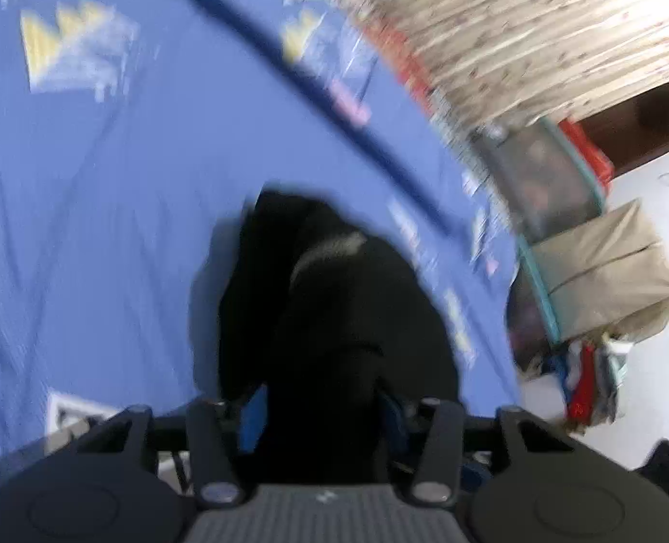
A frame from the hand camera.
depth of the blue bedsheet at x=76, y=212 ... 13 centimeters
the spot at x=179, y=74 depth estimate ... 24 centimeters
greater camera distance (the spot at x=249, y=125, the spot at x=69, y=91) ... the spot at x=249, y=125
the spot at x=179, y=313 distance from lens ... 16 centimeters
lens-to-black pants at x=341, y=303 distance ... 14 centimeters
